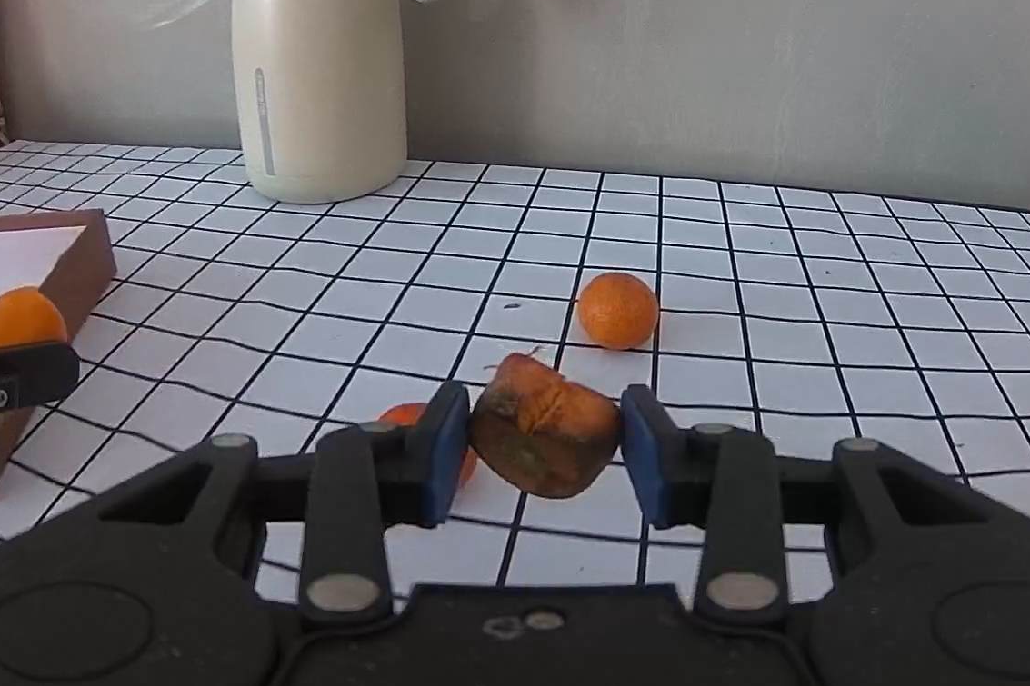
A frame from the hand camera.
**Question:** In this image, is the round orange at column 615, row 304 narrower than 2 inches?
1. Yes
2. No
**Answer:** 1

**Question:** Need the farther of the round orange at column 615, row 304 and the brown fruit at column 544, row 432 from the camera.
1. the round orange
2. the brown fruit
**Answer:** 1

